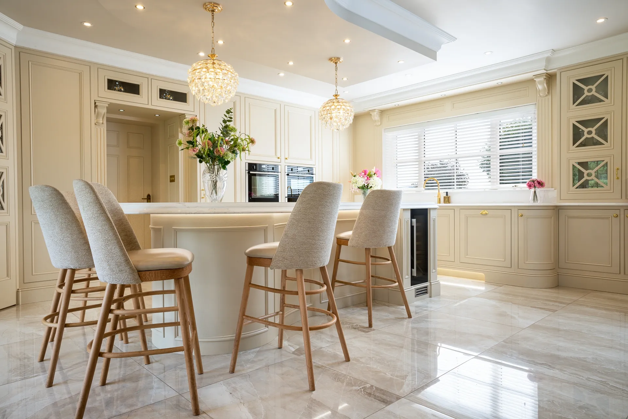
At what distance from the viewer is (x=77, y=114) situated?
393 cm

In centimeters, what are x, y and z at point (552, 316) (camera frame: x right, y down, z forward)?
(188, 84, 304)

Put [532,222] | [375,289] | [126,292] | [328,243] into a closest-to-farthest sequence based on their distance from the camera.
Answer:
[328,243] → [126,292] → [375,289] → [532,222]

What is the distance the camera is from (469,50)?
423 centimetres

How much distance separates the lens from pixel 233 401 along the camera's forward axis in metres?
1.72

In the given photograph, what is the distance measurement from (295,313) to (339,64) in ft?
8.83

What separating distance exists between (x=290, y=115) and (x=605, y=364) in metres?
4.75

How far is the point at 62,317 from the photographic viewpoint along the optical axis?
190 cm

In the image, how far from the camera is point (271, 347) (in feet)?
7.90

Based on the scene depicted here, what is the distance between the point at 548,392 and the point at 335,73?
363 cm

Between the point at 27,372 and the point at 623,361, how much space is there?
127 inches

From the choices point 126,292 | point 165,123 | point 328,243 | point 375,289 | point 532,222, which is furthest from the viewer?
point 165,123

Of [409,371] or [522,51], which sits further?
[522,51]

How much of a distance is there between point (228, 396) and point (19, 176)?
3.22m

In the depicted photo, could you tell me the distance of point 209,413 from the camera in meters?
1.62

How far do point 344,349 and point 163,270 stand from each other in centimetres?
109

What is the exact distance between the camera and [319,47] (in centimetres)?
368

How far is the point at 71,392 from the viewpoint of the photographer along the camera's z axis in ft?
5.92

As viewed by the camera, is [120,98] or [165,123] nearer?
[120,98]

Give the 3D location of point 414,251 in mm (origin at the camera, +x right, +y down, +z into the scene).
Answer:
(921, 382, 3541)

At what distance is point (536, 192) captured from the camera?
4.50m

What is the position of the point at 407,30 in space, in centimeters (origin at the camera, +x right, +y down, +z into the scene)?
(87, -166, 361)

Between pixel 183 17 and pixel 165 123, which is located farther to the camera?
pixel 165 123
